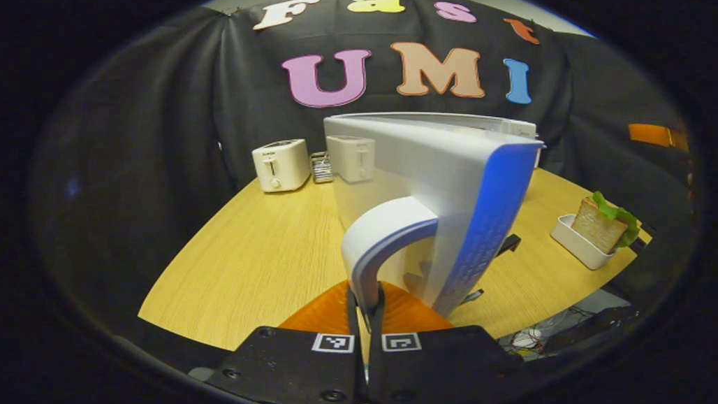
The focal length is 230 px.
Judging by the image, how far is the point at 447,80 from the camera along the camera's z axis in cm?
64.4

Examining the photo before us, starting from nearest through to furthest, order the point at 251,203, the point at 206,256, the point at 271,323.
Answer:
the point at 271,323, the point at 206,256, the point at 251,203

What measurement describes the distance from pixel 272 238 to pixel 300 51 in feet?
2.269

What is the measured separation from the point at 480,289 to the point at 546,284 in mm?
108

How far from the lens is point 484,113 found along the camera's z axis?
69.8 centimetres

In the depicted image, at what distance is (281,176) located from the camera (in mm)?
586

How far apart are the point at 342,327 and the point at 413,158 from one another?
95mm

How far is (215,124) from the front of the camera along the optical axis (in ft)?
2.166

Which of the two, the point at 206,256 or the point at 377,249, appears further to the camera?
the point at 206,256

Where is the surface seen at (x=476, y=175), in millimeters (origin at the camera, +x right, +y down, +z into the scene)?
(41, -10, 69)

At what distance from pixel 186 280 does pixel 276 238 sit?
0.190 m

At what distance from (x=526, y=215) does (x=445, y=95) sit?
55.8 centimetres

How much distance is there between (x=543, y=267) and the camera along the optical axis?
0.236 meters

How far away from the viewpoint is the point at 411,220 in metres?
0.092

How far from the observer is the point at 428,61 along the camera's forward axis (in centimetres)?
61.1

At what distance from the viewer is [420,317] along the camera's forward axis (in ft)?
0.307

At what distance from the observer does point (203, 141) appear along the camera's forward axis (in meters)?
0.628

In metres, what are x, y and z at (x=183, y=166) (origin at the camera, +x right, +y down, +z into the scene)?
(-0.581, -0.134, 0.559)

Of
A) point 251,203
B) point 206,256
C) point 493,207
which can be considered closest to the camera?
point 493,207

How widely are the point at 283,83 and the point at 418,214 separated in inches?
30.49

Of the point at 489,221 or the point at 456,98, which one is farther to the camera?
the point at 456,98

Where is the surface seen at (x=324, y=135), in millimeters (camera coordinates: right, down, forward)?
(-124, -269, 754)

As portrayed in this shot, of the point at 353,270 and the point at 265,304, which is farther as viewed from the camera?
the point at 265,304
